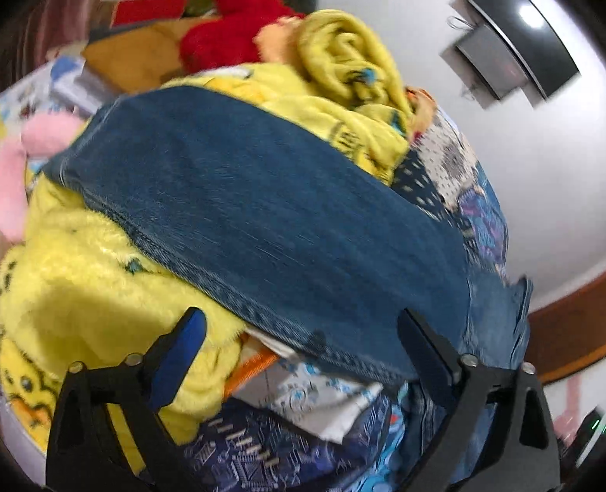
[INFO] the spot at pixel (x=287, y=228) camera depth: 12.1cm
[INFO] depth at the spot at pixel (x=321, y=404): 12.7cm
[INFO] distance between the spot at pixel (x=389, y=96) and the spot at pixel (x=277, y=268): 25.6cm
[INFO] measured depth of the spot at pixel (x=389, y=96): 23.5cm
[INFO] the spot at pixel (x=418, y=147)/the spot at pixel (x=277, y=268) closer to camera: the spot at pixel (x=277, y=268)
